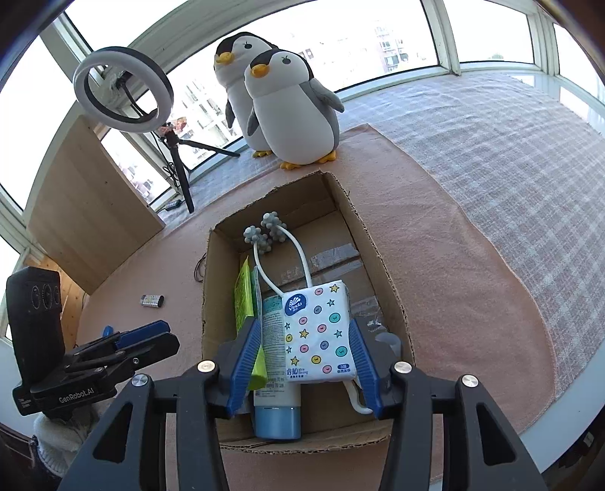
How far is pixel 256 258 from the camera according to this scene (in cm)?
26.2

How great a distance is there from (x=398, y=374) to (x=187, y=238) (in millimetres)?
461

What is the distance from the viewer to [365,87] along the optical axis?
19.07 inches

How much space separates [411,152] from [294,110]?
0.618ft

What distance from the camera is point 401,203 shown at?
0.265 metres

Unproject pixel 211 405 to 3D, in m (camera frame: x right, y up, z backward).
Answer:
(-0.030, -0.047, -0.062)

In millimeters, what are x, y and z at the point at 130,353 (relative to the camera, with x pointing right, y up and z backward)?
(-124, -65, -124)

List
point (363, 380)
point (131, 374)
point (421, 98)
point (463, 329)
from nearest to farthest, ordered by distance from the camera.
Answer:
1. point (363, 380)
2. point (131, 374)
3. point (463, 329)
4. point (421, 98)

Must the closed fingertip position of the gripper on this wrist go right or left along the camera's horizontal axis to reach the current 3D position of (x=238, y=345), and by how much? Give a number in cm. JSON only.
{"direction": "left", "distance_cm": 2.9}

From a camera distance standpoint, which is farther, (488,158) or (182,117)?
(182,117)

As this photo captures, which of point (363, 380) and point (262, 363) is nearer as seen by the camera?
point (363, 380)

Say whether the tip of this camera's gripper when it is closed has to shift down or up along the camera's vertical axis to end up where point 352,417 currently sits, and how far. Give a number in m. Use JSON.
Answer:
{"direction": "down", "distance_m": 0.097}

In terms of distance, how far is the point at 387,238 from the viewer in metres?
0.249

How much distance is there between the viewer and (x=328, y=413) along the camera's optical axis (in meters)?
0.175

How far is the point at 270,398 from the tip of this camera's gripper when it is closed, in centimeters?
9.2

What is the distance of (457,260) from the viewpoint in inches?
7.90

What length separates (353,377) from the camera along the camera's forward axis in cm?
14.4

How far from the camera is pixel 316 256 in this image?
26.9 cm

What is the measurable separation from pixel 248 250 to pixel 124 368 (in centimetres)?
23.5

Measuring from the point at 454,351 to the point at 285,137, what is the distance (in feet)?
1.178

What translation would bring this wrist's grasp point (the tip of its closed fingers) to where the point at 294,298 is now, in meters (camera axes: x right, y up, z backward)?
(-0.009, 0.007, -0.058)

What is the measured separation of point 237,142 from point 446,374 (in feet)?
2.162

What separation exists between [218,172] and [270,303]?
1.529 feet

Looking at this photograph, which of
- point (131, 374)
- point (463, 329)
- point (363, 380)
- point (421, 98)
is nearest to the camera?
point (363, 380)

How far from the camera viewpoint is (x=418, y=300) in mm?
201

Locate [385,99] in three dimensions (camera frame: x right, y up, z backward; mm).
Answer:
(199, 394, -439)

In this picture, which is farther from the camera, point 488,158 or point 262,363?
point 488,158
